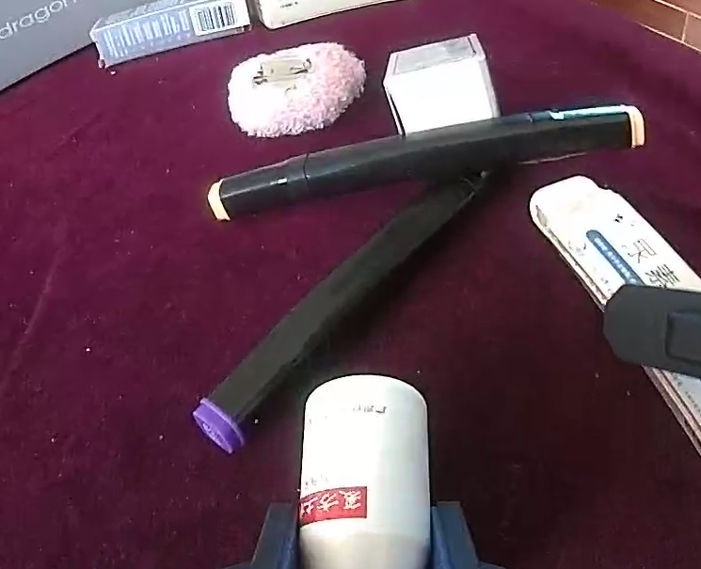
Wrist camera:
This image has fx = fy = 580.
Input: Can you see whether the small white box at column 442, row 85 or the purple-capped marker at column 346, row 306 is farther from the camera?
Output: small white box
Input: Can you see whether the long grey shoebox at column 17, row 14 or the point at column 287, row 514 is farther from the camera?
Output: long grey shoebox at column 17, row 14
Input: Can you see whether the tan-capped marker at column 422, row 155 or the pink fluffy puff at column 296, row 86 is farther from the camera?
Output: pink fluffy puff
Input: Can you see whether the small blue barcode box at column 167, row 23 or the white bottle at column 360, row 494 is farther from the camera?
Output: small blue barcode box
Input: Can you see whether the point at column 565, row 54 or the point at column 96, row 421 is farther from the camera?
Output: point at column 565, row 54
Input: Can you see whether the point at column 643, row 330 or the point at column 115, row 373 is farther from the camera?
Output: point at column 115, row 373
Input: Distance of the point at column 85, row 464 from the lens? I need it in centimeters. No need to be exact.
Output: 14
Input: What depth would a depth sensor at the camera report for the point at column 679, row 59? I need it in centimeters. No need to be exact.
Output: 27
